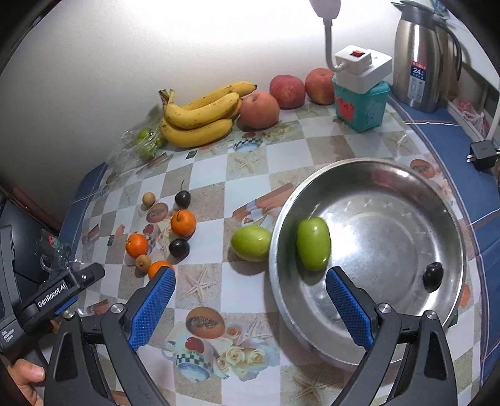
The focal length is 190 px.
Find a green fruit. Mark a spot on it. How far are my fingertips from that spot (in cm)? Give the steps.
Where the fingertips would meet: pixel (250, 267), depth ≈ 12.9 cm
Green fruit: pixel (313, 244), depth ≈ 17.7 cm
Forward = object depth − fingertip depth = 17.7 − 12.9 = 4.8 cm
Right of the fingertips ≈ 6.1 cm
Down from the fingertips ≈ -0.8 cm
Distance = √(forward² + right² + down²) = √(4.8² + 6.1² + (-0.8)²) = 7.8 cm
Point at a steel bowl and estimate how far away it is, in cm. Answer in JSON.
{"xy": [391, 234], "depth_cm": 18.0}
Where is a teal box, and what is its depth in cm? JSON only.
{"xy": [361, 103], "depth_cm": 21.4}
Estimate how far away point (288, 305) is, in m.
0.156
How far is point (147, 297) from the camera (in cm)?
7.6
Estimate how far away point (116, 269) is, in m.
0.279
